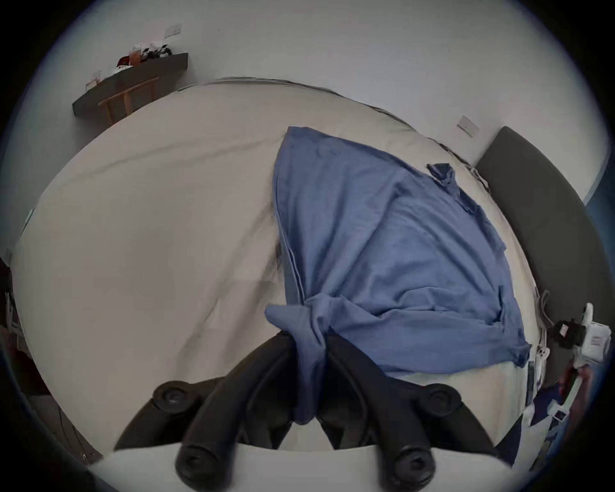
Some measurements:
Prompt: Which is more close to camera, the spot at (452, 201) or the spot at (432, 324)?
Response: The spot at (432, 324).

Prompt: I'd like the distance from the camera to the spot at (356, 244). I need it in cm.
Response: Around 21.5 centimetres.

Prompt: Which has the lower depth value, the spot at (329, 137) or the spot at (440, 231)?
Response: The spot at (440, 231).

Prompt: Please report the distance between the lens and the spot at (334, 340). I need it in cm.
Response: Around 8.5 centimetres.

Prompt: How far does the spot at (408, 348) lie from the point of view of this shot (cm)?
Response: Around 14.4 centimetres.

